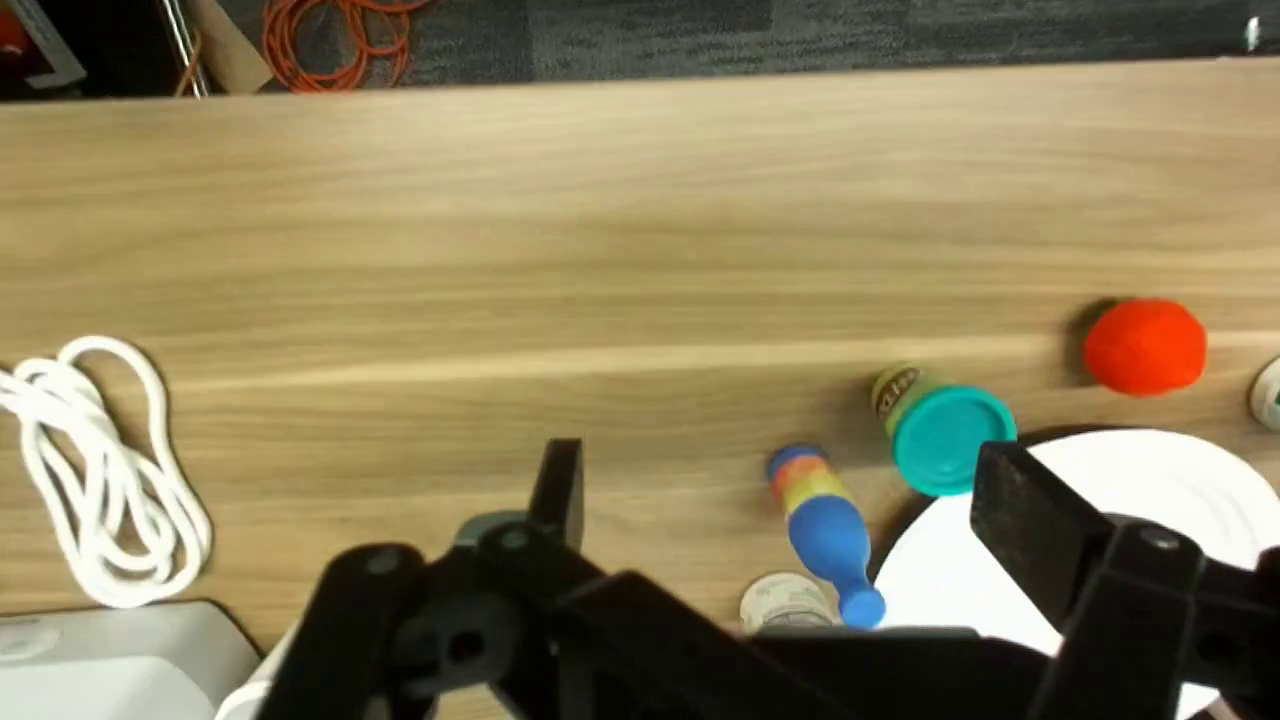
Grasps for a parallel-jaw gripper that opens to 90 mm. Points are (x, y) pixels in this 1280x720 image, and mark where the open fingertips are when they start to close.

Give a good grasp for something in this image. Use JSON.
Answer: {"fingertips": [[1046, 351], [1211, 337]]}

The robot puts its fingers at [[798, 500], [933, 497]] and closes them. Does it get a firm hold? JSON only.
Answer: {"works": false, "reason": "misses"}

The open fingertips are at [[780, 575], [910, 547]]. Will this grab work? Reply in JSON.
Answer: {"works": true}

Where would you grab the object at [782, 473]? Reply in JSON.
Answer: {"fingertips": [[764, 577], [913, 515]]}

